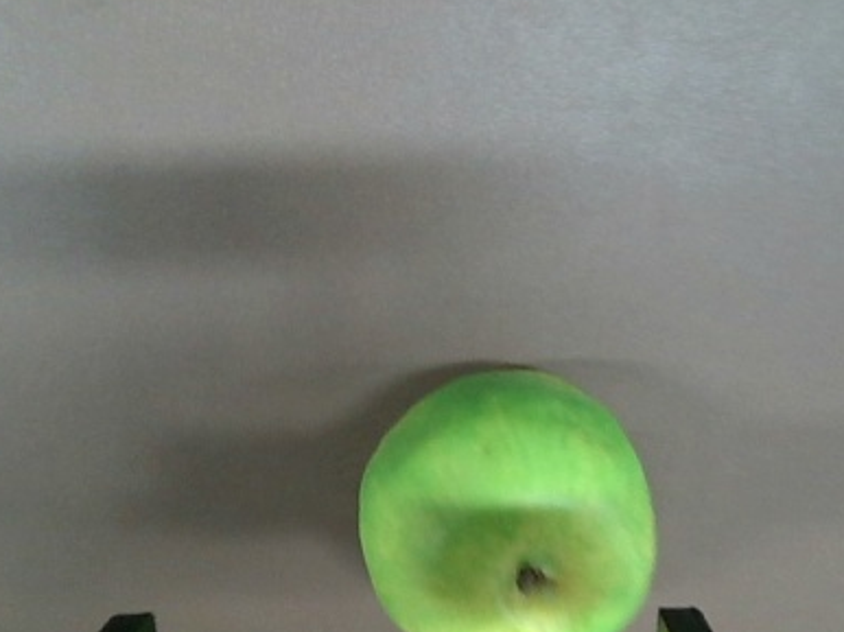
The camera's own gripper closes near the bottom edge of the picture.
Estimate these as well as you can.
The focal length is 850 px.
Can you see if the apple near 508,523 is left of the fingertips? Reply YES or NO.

NO

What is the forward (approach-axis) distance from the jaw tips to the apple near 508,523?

0.035 m

